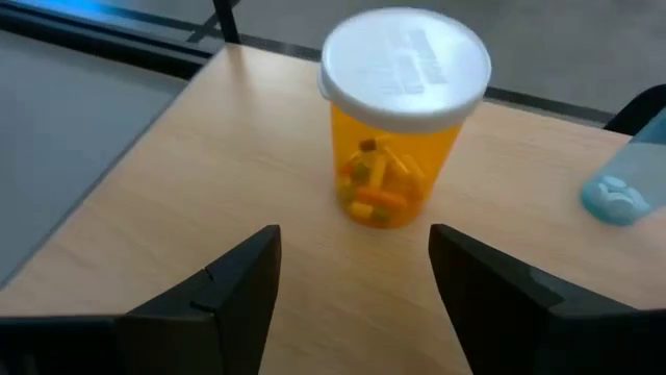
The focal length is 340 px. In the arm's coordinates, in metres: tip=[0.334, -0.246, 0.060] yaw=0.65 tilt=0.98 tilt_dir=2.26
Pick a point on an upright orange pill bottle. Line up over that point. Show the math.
Upright orange pill bottle: at (401, 131)
Spot straight below the gripper: (362, 266)
Offset right in the image ≈ 0.009 m
Offset up in the image ≈ 0.011 m
Image right, in the arm's axes = (cos(yaw), sin(yaw)) = (cos(0.65), sin(0.65)) = (0.796, 0.605)
Image up, in the arm's axes = (-sin(yaw), cos(yaw)) = (-0.605, 0.796)
Move = offset right × image right + offset up × image up = 0.009 × (0.796, 0.605) + 0.011 × (-0.605, 0.796) = (0.001, 0.014) m
Goal = tip + move = (0.334, -0.246) + (0.001, 0.014) = (0.335, -0.232) m
Distance to move = √(0.001² + 0.014²) = 0.014 m
Lined up before the move (within 0.02 m)? 0.014 < 0.02, so yes
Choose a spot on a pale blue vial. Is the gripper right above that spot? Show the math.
Pale blue vial: at (623, 188)
Spot straight below the gripper: (362, 266)
Offset right in the image ≈ 0.100 m
Offset up in the image ≈ 0.024 m
Image right, in the arm's axes = (cos(yaw), sin(yaw)) = (cos(0.65), sin(0.65)) = (0.796, 0.605)
Image up, in the arm's axes = (-sin(yaw), cos(yaw)) = (-0.605, 0.796)
Move = offset right × image right + offset up × image up = 0.100 × (0.796, 0.605) + 0.024 × (-0.605, 0.796) = (0.065, 0.080) m
Goal = tip + move = (0.334, -0.246) + (0.065, 0.080) = (0.399, -0.166) m
Distance to move = √(0.065² + 0.080²) = 0.103 m
Lined up (within 0.02 m)? 0.103 ≥ 0.02, so no
